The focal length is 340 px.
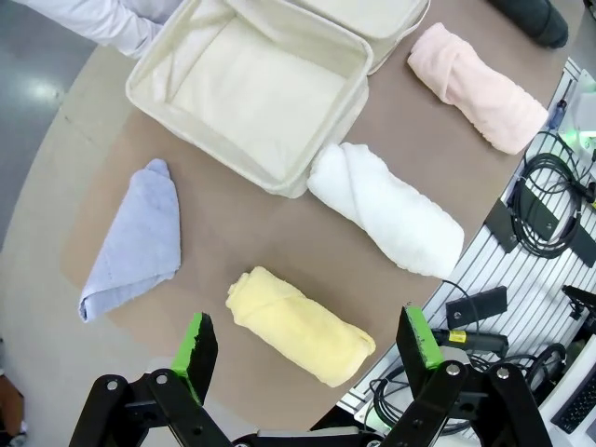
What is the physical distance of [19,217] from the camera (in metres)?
1.496

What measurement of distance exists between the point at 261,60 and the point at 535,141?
0.612m

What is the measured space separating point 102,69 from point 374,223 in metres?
1.634

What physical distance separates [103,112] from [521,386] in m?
1.770

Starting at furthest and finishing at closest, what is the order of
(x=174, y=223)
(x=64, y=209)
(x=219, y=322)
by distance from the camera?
(x=64, y=209)
(x=219, y=322)
(x=174, y=223)

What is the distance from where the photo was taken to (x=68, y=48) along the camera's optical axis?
140.0 centimetres

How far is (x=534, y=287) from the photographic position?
0.642 meters

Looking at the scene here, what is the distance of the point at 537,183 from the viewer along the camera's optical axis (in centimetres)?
61.4

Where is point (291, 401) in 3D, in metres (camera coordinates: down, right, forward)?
(0.315, -0.009, 0.557)

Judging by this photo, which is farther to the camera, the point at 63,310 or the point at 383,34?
the point at 63,310

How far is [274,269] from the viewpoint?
53.2 centimetres

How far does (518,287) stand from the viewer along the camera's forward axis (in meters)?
0.645

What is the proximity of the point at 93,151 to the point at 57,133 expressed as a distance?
0.304 meters

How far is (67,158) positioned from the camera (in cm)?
143.5

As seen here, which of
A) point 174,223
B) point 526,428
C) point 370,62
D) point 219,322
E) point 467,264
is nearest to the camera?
point 526,428

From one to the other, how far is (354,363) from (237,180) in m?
0.335

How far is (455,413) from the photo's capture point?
0.289 ft

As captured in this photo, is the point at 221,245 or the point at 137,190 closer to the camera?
the point at 137,190

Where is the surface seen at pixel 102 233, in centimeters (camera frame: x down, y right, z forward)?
(1.0, -35.5, 54.8)

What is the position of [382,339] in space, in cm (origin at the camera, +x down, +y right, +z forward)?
(18.6, 14.3, 53.3)

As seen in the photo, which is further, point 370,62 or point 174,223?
point 174,223

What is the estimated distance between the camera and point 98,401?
0.260 feet

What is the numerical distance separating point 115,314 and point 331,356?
0.410 m
